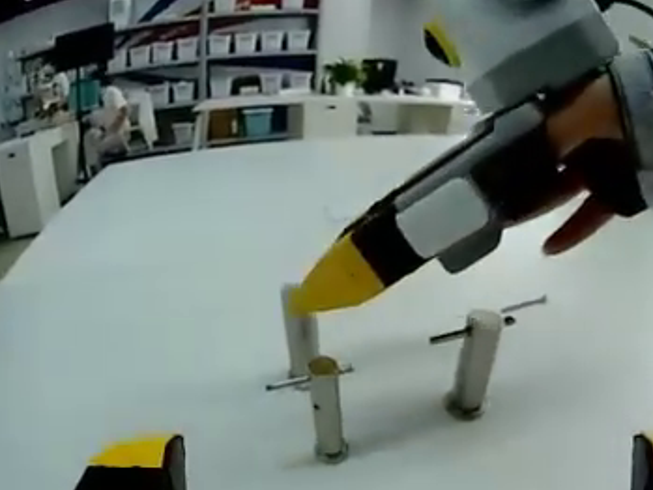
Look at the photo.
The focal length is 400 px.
Q: Compare the depth of pixel (139, 245) and pixel (111, 73); which is closer to the camera? Answer in a sentence.
A: Looking at pixel (139, 245) and pixel (111, 73), what sits nearer the lens is pixel (139, 245).
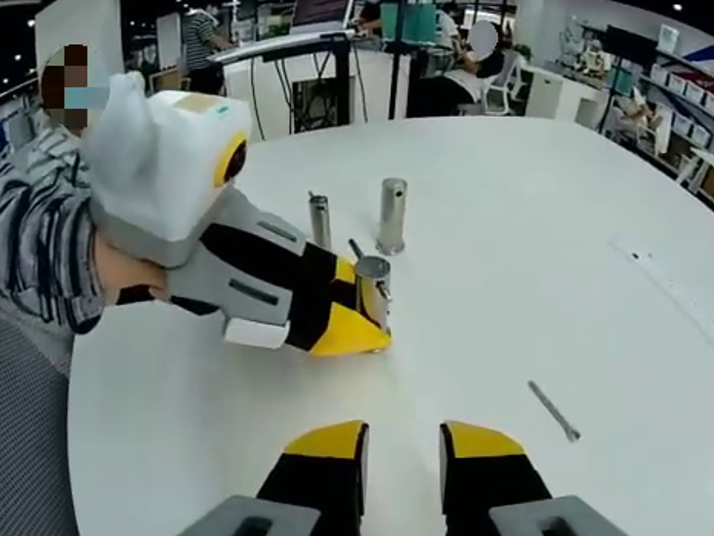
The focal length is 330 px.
Q: Compare the depth of pixel (334, 196) and pixel (486, 140); which is closer to the camera? Answer in a sentence.
A: Looking at pixel (334, 196) and pixel (486, 140), what sits nearer the lens is pixel (334, 196).
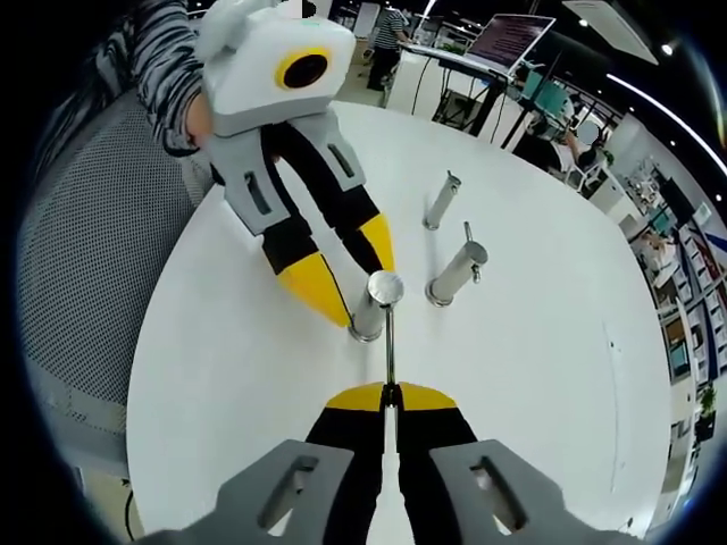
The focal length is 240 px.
Q: Compare the depth of pixel (351, 374) and pixel (328, 149); which is closer to the camera? Answer in a sentence.
A: Looking at pixel (351, 374) and pixel (328, 149), what sits nearer the lens is pixel (328, 149).
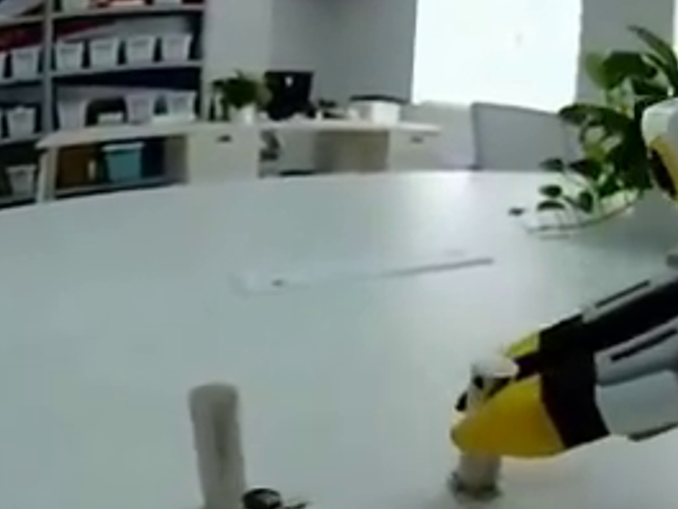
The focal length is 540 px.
Q: Compare the depth of pixel (32, 386) and pixel (327, 57); which is closer to the camera? Answer in a sentence.
A: Looking at pixel (32, 386) and pixel (327, 57), what sits nearer the lens is pixel (32, 386).
